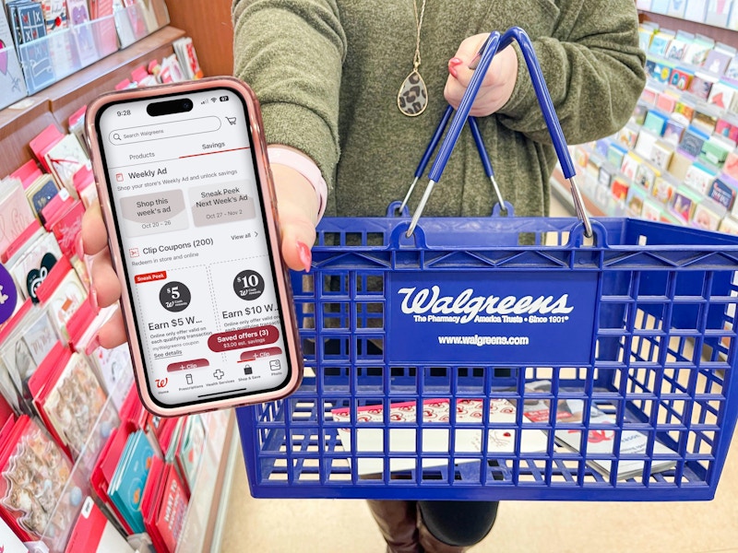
Prompt: i need the depth for the pink phone case
Measure in inches.
Response: About 18.1 inches

Prompt: The smartphone is less than 10 inches from camera, true? Yes or no?
Response: No

Prompt: How much farther from the viewer is the point at [85, 439] than the point at [191, 365] (inches)?
Response: About 7.4 inches

Prompt: If I'm looking through this camera, how far away is the point at [604, 17] (inches)?
Response: About 24.5 inches

Prompt: I need the actual distance from the smartphone at [196, 243] to the pink phone case at [270, 224], not the on-screen one. Measure in inches.
Response: About 1.6 inches

